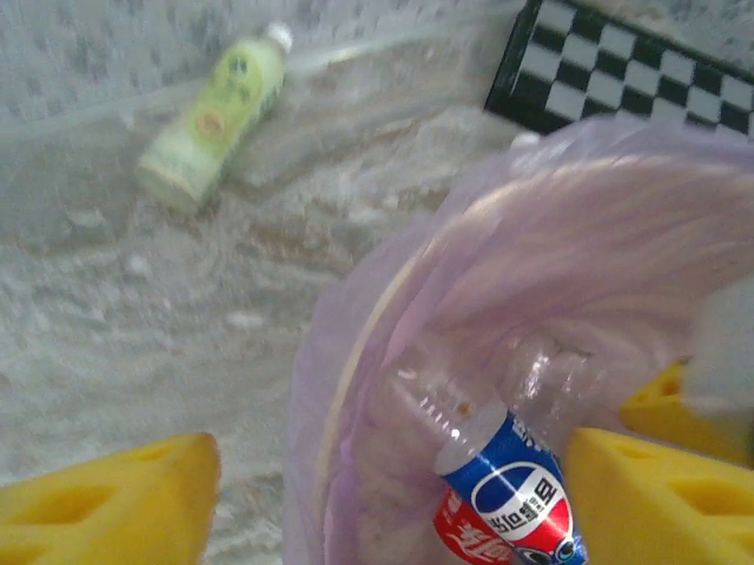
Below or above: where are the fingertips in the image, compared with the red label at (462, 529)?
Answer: The fingertips appear above the red label at (462, 529) in the image.
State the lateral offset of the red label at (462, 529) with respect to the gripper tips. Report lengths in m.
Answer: Roughly 0.047 m to the right.
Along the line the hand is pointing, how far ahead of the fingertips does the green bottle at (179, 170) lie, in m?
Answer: Close to 0.323 m.
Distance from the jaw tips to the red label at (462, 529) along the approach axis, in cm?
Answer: 12.6 cm in the pointing direction.
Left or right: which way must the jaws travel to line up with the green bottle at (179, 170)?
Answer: It's left for the green bottle at (179, 170).
